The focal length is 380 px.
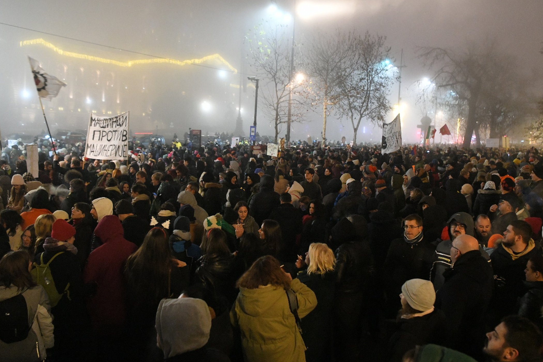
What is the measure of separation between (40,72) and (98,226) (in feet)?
30.1

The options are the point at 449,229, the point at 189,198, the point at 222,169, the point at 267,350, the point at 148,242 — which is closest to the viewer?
the point at 267,350

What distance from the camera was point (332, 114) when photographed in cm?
5127

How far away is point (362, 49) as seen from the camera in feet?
97.5

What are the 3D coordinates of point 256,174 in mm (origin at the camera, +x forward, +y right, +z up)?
(10532, -396, 184)

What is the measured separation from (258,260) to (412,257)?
218cm

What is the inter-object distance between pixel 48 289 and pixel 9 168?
314 inches

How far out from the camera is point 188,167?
11531 mm

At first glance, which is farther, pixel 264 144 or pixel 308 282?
pixel 264 144

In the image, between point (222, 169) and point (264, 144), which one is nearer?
point (222, 169)

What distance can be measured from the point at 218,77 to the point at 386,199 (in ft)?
224

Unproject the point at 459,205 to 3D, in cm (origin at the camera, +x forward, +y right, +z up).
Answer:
(750, 379, -50)

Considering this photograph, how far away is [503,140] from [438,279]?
3625 centimetres

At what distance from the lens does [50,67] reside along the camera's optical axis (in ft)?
189

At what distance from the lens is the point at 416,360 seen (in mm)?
1609

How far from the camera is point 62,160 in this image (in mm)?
14174

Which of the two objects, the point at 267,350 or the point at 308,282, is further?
the point at 308,282

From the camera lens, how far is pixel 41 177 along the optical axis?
916 cm

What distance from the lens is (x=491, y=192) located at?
7445 mm

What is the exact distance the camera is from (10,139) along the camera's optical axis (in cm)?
3178

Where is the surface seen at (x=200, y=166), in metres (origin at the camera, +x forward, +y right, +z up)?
(11.34, -2.08, 0.44)

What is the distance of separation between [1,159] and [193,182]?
8.42 meters

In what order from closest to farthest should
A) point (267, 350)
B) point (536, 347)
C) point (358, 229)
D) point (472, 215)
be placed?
point (536, 347), point (267, 350), point (358, 229), point (472, 215)
